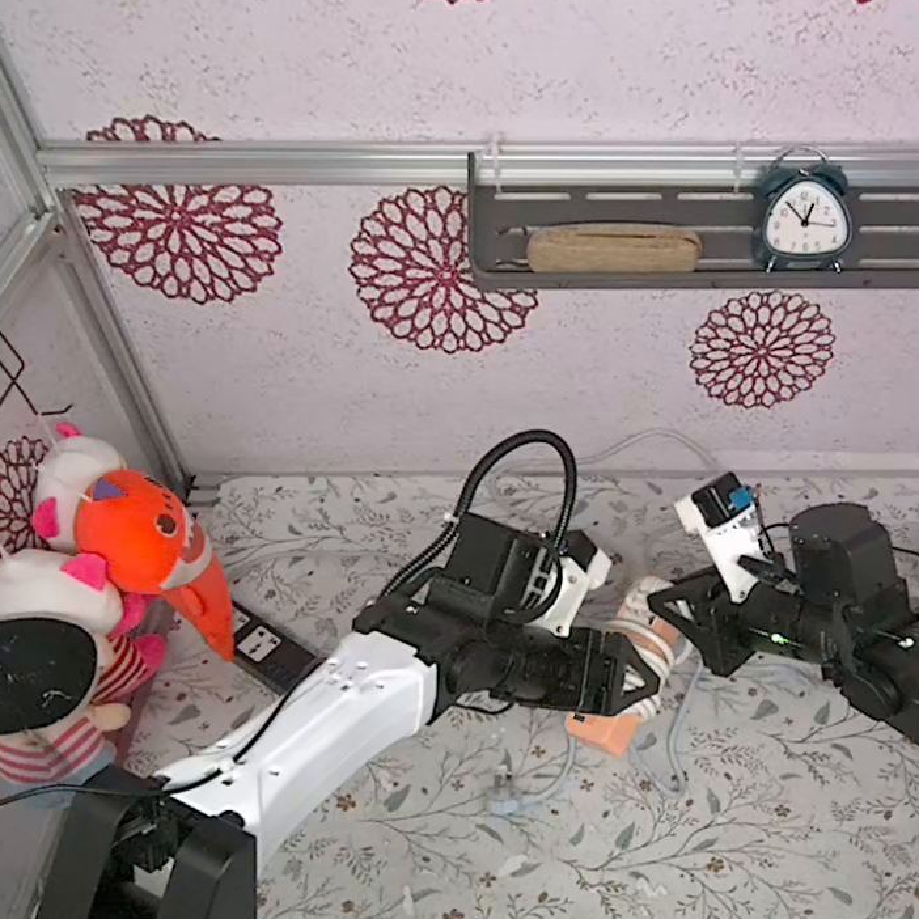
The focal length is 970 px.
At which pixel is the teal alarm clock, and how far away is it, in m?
(803, 229), 0.917 m
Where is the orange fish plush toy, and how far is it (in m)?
(148, 542), 0.908 m
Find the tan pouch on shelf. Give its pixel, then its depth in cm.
(550, 249), 89.7 cm
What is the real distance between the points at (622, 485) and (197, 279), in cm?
54.5
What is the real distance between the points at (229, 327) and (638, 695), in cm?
66.0
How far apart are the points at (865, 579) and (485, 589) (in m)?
0.261
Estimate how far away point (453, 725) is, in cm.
101.5
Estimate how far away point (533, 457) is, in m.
1.265
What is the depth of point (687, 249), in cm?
90.8
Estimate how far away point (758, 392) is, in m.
1.204
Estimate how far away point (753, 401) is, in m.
1.209
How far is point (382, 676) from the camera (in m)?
0.589
